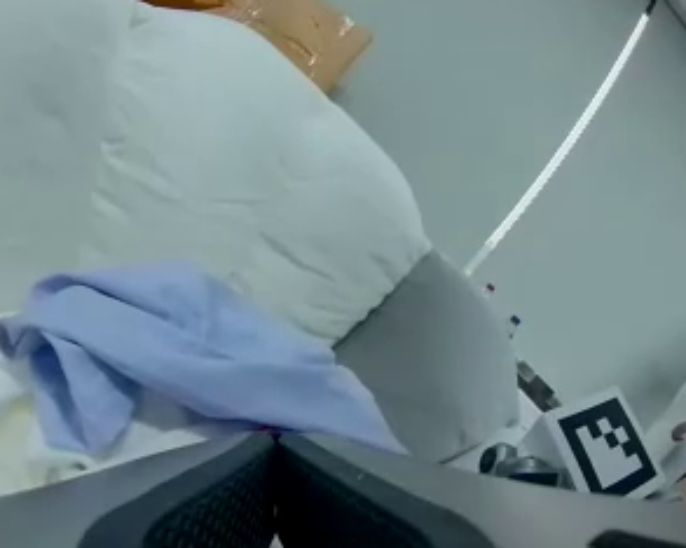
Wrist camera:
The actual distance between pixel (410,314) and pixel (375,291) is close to five centimetres.
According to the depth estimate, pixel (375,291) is forty-three centimetres from the camera.
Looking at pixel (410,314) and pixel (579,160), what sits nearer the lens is pixel (410,314).
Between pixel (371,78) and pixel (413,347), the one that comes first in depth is pixel (413,347).
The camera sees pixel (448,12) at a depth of one hundred thirty-six centimetres.
